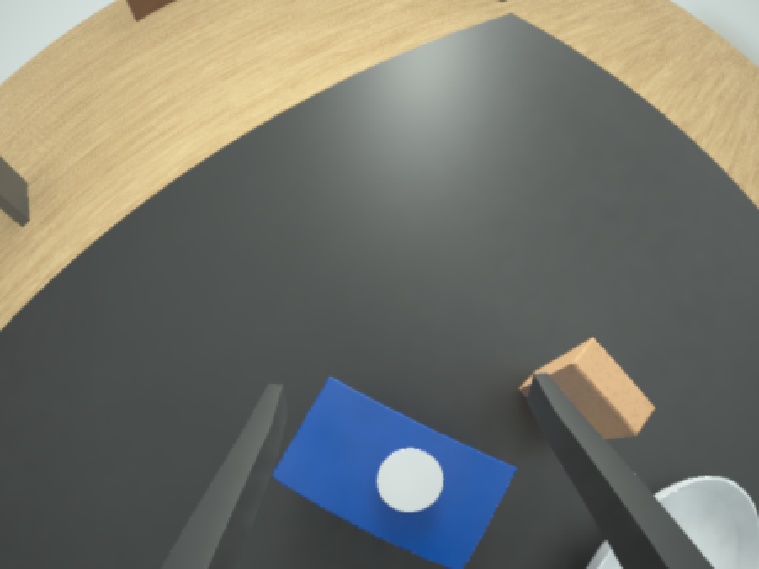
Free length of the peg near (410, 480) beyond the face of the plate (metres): 0.006
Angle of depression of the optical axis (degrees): 67
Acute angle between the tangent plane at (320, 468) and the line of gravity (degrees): 90
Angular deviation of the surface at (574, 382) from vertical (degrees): 0
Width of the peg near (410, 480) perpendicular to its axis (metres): 0.021
